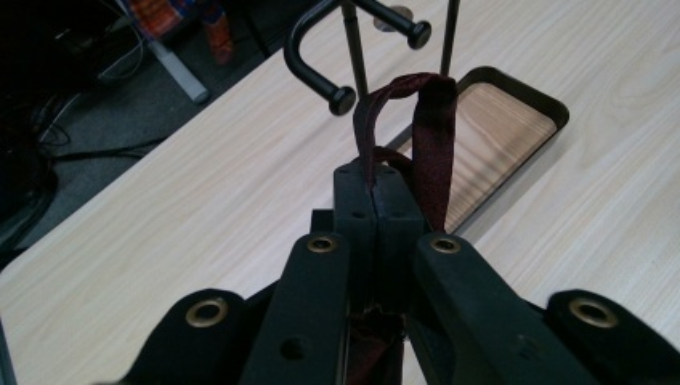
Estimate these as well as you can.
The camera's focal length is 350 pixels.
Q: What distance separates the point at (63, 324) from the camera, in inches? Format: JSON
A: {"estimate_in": 13.3}
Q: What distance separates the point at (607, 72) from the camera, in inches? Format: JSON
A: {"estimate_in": 13.3}
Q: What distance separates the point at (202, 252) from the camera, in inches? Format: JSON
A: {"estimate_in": 13.4}
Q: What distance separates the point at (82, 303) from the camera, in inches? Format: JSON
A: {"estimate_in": 13.5}
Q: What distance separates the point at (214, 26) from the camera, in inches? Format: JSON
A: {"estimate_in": 44.0}
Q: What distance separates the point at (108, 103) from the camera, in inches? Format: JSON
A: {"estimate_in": 57.4}
